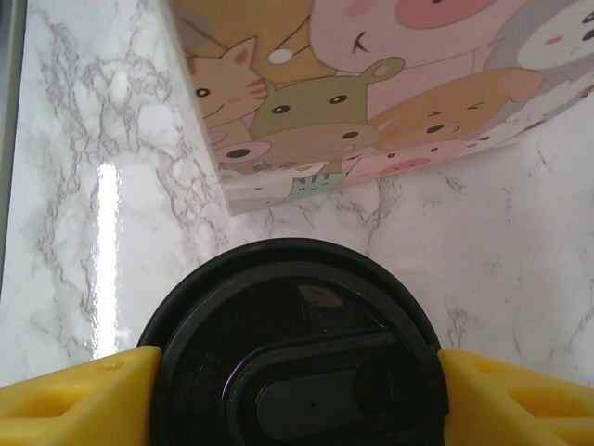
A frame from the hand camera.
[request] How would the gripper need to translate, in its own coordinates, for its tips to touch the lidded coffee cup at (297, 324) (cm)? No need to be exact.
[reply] left: 0 cm, then up: 0 cm, then forward: 1 cm
